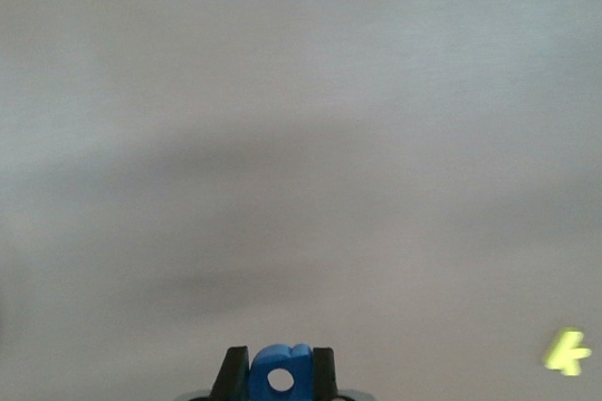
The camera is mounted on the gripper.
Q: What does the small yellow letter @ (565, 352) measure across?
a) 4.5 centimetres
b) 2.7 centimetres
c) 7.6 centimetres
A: b
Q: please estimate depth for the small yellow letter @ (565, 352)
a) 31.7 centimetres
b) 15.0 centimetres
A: a
